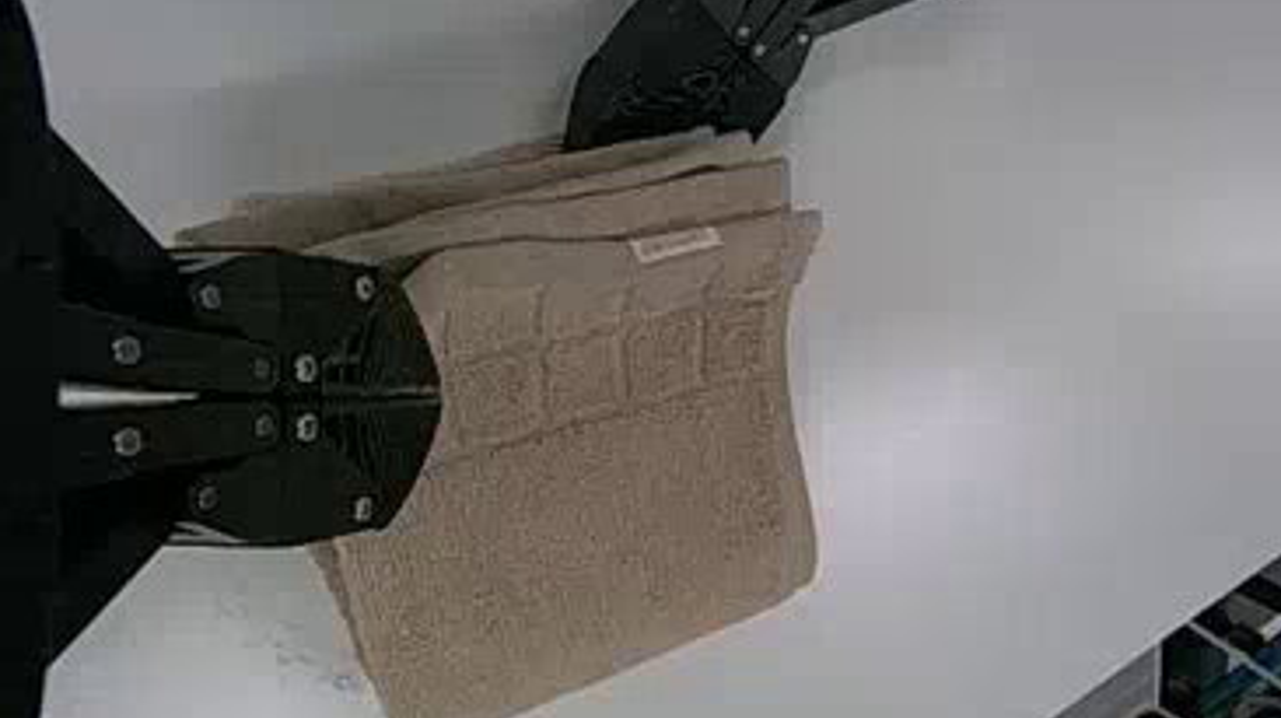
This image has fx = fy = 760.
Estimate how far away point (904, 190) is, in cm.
32.8
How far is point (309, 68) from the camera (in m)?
0.222
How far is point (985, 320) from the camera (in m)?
0.371
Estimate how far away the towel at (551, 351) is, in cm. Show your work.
Physical span ≈ 18.6 cm
Endpoints: (474, 162), (671, 645)
Span in the image = √((671 - 474)² + (645 - 162)²) = 522 px
Distance from the camera = focal length × physical span / span in the image = 760 × 18.6 / 522 = 27.1 cm
